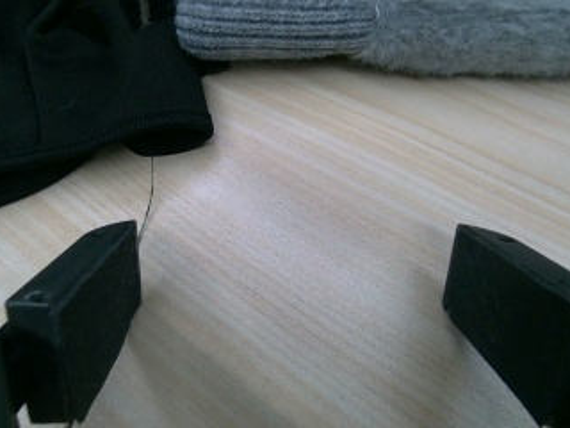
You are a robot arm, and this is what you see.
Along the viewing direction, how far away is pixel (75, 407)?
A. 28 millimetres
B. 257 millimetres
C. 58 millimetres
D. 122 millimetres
C.
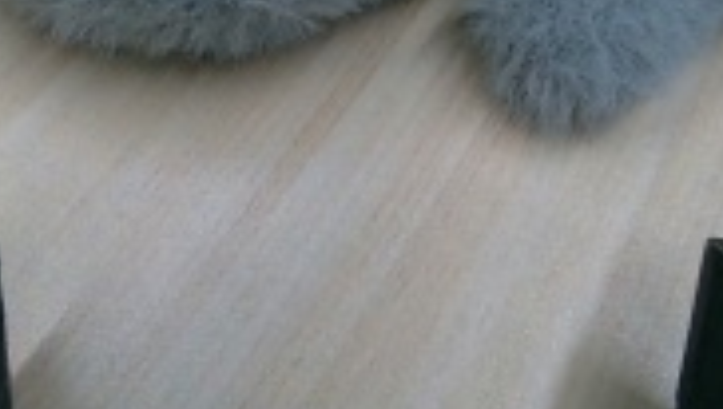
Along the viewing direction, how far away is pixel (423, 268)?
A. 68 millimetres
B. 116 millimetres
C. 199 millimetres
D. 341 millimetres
B.
